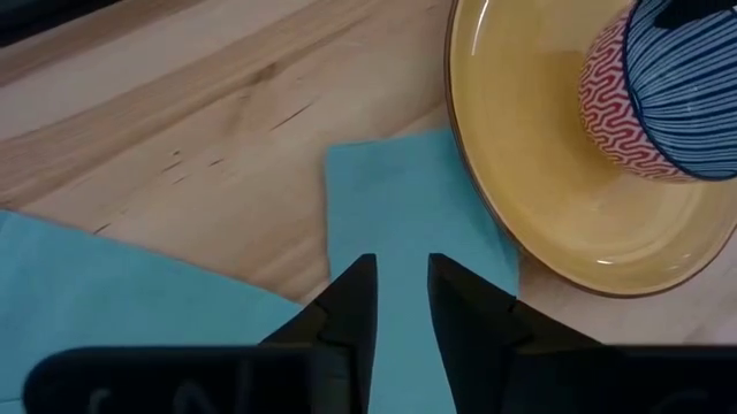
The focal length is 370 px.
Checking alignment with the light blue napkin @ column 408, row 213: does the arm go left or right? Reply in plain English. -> Right, judging by the image.
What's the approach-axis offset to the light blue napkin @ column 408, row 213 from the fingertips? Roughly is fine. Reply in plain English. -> I'd say 10 cm.
